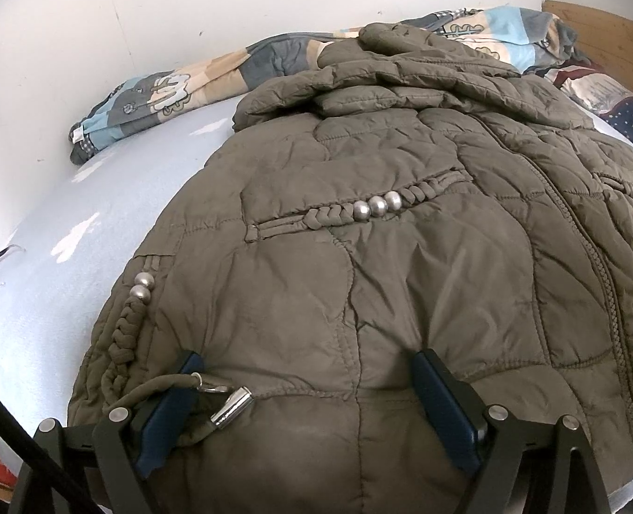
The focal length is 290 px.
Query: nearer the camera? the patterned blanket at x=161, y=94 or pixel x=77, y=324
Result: Pixel x=77, y=324.
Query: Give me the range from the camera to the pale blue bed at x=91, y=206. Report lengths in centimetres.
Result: 33.4 centimetres.
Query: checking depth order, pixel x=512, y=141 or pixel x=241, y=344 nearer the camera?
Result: Pixel x=241, y=344.
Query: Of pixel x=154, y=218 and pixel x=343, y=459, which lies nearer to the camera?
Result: Pixel x=343, y=459.
